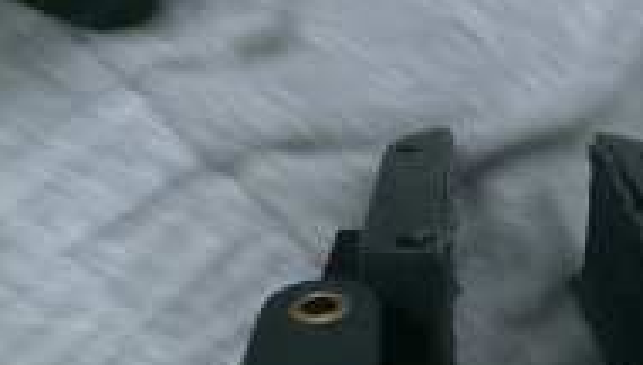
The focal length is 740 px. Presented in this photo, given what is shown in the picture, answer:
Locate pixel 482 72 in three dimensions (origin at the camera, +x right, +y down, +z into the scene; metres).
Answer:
(0.032, -0.022, 0.143)

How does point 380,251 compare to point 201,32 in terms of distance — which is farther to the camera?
point 201,32

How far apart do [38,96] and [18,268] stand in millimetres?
40

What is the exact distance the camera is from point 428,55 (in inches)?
5.82

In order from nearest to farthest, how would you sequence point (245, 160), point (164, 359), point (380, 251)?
point (380, 251)
point (164, 359)
point (245, 160)

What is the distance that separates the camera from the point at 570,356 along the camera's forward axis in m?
0.106

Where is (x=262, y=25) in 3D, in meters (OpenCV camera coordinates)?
(-0.012, -0.033, 0.157)

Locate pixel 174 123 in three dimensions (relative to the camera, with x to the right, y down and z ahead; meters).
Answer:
(-0.026, -0.011, 0.144)

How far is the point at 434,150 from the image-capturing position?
0.093 metres

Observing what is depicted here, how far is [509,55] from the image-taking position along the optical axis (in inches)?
5.68

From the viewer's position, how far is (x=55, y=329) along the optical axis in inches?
4.75

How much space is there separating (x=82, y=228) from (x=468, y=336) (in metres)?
0.066

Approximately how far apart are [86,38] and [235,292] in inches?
2.80

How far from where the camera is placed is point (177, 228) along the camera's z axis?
5.19 inches

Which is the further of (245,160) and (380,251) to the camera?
(245,160)

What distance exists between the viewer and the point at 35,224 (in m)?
0.132

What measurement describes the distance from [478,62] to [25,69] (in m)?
0.090

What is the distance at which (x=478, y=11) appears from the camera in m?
0.152

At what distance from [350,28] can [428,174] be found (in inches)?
2.91

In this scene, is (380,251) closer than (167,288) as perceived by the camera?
Yes

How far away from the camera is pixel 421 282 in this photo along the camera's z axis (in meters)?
0.074

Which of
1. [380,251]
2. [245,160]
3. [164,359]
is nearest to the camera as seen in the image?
[380,251]

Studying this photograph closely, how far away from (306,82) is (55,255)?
54 millimetres
